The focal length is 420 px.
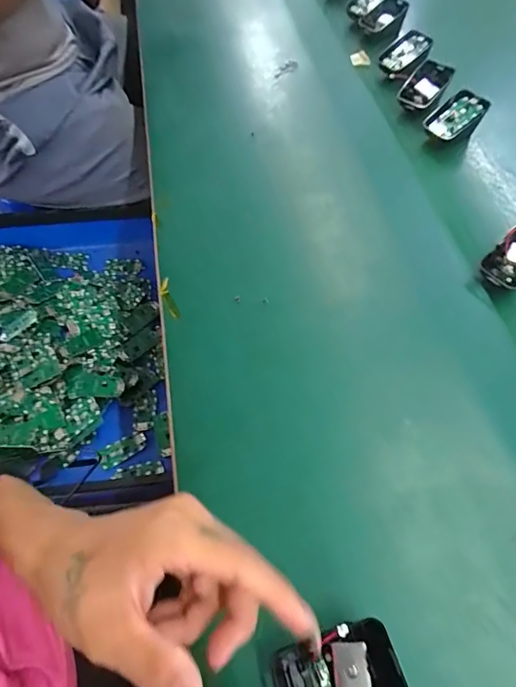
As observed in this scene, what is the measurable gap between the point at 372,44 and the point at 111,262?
534 mm

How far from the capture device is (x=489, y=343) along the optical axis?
387mm

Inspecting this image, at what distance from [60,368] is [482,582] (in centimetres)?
56.1

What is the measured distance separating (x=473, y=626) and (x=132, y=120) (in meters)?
0.705

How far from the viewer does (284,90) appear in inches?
22.84

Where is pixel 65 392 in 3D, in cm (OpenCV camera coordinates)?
(-26.8, 6.8, 58.9)

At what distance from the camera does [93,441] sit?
0.564m

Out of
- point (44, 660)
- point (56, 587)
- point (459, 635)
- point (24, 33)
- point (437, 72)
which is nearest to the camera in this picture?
point (56, 587)

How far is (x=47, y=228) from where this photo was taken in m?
0.694

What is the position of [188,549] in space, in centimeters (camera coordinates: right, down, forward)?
(-3.2, 9.5, 19.6)

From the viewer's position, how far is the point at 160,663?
17.9cm

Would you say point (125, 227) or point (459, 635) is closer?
point (459, 635)

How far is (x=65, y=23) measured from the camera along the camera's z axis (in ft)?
2.471

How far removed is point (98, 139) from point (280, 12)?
394 mm

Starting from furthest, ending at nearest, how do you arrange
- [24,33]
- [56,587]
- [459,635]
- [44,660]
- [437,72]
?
1. [24,33]
2. [437,72]
3. [44,660]
4. [459,635]
5. [56,587]

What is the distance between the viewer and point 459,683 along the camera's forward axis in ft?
0.811

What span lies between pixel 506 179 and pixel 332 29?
409 millimetres

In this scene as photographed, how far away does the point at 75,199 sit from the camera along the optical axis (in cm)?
70.1

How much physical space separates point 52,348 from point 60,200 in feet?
0.838

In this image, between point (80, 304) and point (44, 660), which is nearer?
point (44, 660)

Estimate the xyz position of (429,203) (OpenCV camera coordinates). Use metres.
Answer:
(0.182, -0.150, 0.450)

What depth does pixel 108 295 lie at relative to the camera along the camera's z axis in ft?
2.249

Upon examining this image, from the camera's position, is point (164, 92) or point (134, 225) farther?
point (134, 225)
